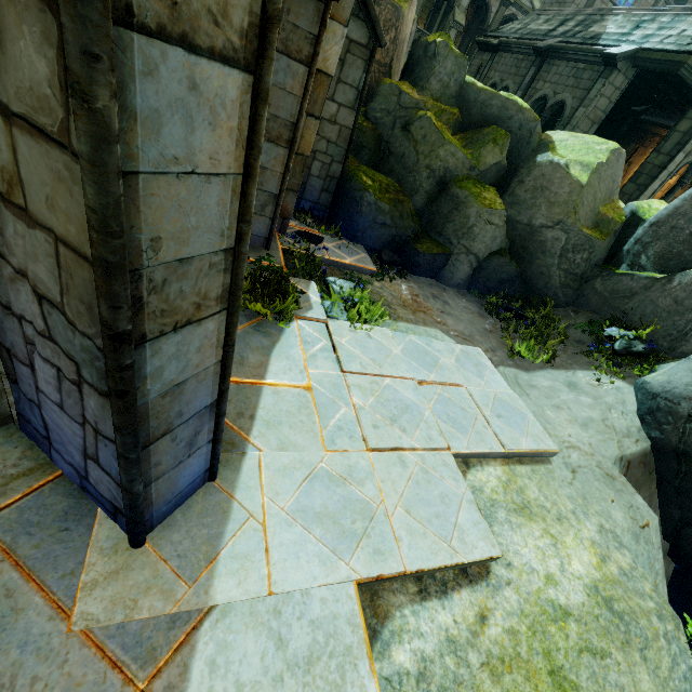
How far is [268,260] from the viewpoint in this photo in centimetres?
579

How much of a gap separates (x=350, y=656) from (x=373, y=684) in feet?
0.68

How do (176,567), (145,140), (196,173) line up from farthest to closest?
1. (176,567)
2. (196,173)
3. (145,140)

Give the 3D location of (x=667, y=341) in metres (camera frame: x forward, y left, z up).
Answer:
(6.83, -6.35, 0.10)

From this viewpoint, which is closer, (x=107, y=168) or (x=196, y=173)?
(x=107, y=168)

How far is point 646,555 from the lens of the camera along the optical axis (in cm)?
473

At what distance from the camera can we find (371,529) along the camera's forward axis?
3057mm

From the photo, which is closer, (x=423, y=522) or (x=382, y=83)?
(x=423, y=522)

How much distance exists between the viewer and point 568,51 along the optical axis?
13375 mm

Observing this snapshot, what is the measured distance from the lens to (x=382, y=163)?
9375 millimetres

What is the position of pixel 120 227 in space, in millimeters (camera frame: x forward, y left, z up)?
(1143, 744, 391)

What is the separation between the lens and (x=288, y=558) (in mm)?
2629

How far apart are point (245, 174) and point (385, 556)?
300 centimetres

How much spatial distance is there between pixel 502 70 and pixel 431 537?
21161 millimetres

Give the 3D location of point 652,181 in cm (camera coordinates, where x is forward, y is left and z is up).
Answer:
(1225, -1085, 584)

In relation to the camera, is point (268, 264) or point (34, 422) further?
point (268, 264)

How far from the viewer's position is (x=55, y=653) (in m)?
1.86

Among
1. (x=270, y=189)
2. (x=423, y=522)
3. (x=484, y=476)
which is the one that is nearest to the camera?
(x=423, y=522)

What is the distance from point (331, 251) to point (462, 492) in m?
5.39

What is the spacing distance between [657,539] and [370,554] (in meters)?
4.74

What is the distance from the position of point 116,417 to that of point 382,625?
8.44 ft

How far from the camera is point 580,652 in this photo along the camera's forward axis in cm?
318

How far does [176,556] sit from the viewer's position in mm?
2375
